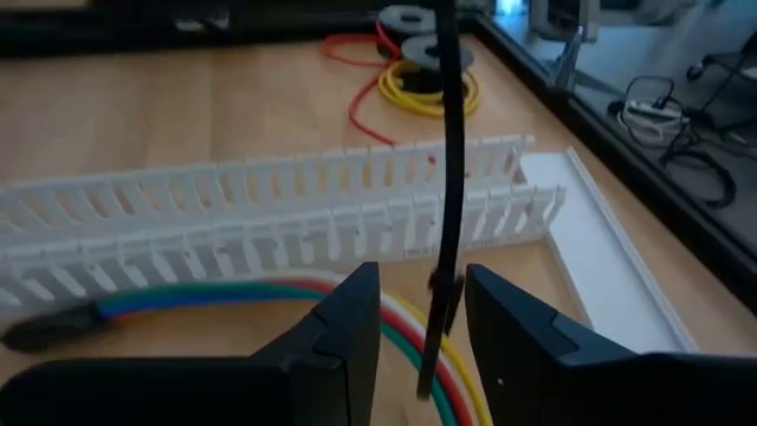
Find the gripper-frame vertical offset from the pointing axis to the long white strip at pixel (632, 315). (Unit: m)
The gripper should go 0.074 m down.
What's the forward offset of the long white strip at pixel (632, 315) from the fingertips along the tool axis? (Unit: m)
Roughly 0.087 m.
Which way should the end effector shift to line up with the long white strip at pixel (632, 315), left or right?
I'm going with right.
